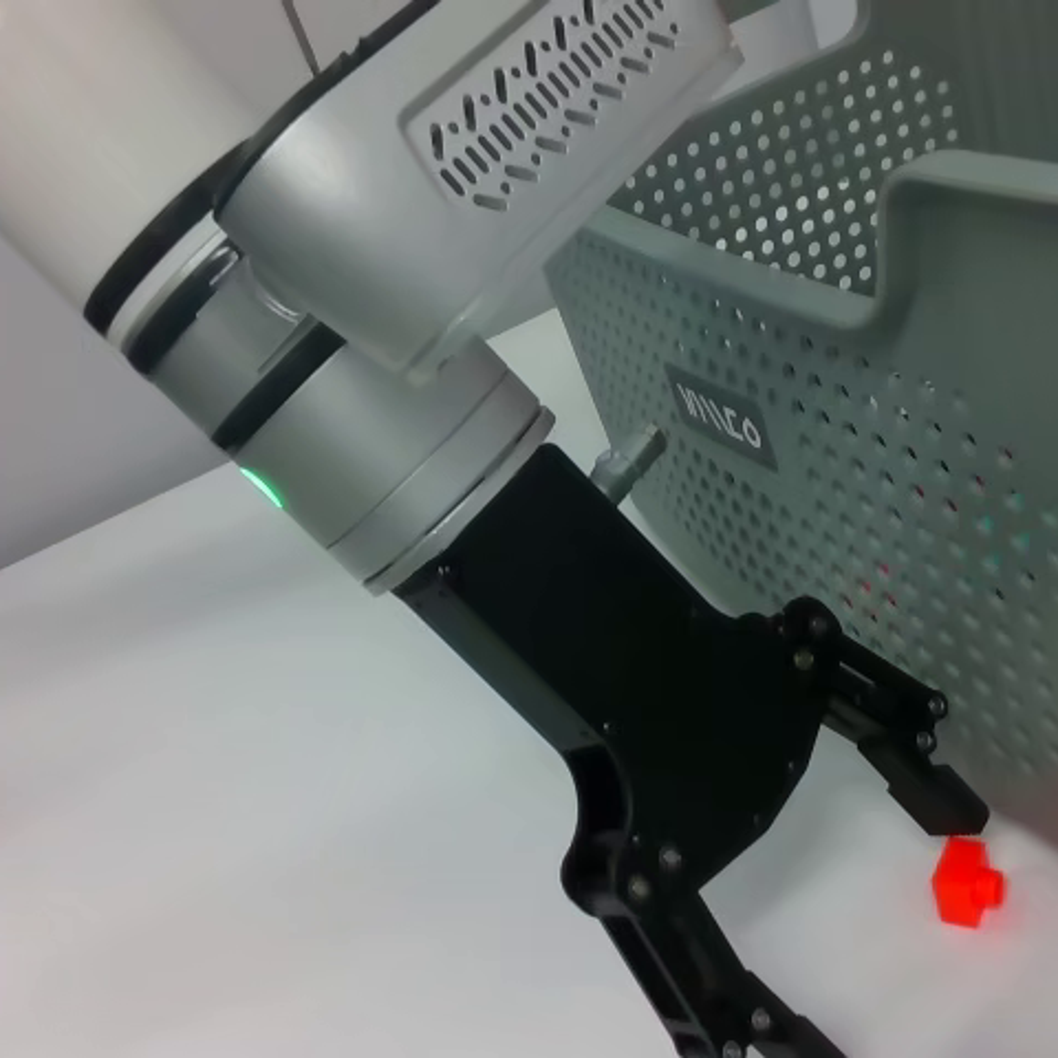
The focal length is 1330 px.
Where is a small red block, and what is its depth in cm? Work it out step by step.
Location: (964, 880)
Endpoints: (969, 838), (969, 929)
Span in the image = 929 - 838 = 91 px
Physical span: about 2.2 cm
Depth = focal length * physical span / span in the image = 1330 * 2.2 / 91 = 32.2 cm
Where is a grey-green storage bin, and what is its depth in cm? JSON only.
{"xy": [834, 289], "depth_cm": 28.4}
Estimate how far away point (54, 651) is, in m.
0.608
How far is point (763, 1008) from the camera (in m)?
0.257
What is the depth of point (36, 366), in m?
0.689
